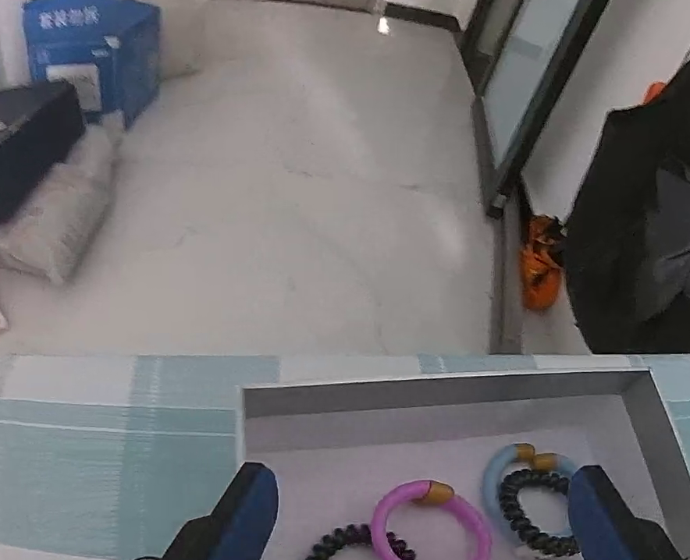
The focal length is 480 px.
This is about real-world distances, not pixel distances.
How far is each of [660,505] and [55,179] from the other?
943mm

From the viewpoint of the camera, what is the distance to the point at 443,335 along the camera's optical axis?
2.654 ft

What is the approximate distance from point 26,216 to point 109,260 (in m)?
0.18

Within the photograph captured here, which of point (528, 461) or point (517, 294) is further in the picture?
point (517, 294)

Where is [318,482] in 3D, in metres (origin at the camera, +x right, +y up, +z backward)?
(-0.013, -0.085, -0.193)

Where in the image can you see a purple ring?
(433, 536)

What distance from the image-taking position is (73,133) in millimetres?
821

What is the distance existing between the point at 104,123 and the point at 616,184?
3.540 feet

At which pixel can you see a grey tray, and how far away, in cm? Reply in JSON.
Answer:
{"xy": [453, 388], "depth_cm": 17.5}

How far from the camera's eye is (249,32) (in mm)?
1630

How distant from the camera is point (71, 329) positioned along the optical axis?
2.311 ft

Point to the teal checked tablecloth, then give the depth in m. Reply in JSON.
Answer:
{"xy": [109, 446], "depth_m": 0.191}

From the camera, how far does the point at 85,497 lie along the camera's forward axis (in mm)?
173

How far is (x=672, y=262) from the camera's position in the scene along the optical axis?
361mm

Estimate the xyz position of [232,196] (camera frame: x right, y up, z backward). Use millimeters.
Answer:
(-235, 177, -974)

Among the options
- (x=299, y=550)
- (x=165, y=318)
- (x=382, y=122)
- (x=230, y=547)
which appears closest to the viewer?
(x=230, y=547)

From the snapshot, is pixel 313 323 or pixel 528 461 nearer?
pixel 528 461

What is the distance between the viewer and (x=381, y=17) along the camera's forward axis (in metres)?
1.96

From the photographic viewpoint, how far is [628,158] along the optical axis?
16.83 inches

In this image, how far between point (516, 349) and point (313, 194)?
53.5 centimetres

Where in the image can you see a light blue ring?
[494,478]
